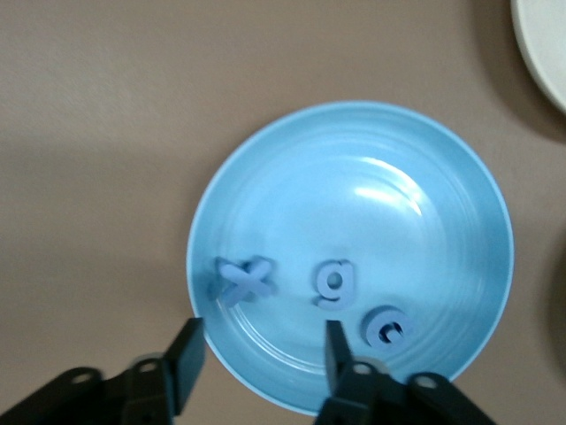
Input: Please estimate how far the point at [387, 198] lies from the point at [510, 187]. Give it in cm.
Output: roughly 8.5 cm
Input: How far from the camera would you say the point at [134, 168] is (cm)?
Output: roughly 21.9 cm
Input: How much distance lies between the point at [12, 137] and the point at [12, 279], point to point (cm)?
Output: roughly 9.3 cm
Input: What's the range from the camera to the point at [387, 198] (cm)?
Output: roughly 22.0 cm
